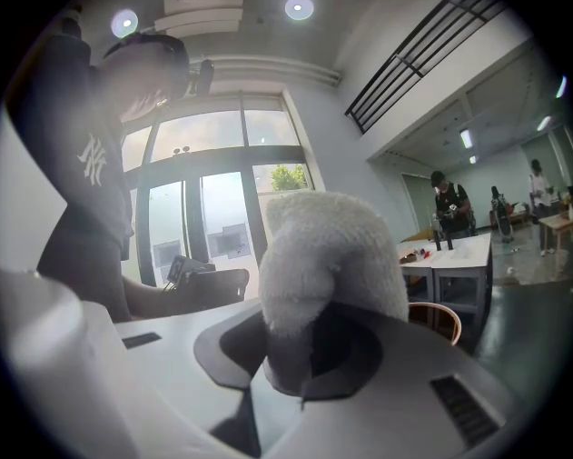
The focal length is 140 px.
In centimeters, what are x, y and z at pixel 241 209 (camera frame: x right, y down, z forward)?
(-63.8, -28.0, 186.9)

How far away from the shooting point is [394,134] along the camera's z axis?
161.2 centimetres

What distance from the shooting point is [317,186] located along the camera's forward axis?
210.7cm

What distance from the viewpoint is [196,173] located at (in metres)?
1.76

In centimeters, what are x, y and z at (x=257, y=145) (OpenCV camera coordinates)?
(-49.6, -141.8, 210.0)

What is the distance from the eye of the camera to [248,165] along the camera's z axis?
200.5 cm

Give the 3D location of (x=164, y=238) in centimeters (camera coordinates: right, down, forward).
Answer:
(-164.7, 12.4, 150.8)

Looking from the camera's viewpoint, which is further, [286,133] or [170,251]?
[286,133]

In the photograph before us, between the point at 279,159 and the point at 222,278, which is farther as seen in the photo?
the point at 279,159

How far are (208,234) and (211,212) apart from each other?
31.6 centimetres

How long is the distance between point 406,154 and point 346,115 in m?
1.87

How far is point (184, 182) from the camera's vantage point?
1.70 meters

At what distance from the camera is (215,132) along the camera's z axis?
1960 millimetres

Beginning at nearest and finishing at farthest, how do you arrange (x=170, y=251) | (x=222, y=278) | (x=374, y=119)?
(x=222, y=278) < (x=170, y=251) < (x=374, y=119)

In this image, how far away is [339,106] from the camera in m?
2.50

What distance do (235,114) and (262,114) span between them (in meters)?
0.55

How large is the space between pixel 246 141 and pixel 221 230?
1.55m

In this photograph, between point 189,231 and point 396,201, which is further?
point 396,201

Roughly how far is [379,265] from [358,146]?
3.14m

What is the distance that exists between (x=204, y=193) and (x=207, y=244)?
0.74m

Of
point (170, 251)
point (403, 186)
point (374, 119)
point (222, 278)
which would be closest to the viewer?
point (222, 278)

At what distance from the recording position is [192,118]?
74.65 inches

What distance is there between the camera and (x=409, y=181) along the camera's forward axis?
2.75 m
